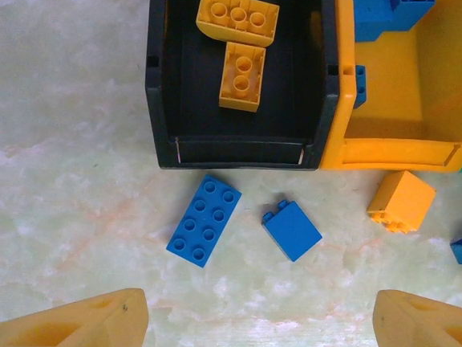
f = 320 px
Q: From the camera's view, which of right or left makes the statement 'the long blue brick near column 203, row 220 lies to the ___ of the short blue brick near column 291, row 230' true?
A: left
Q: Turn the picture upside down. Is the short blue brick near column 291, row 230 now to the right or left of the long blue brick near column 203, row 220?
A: left
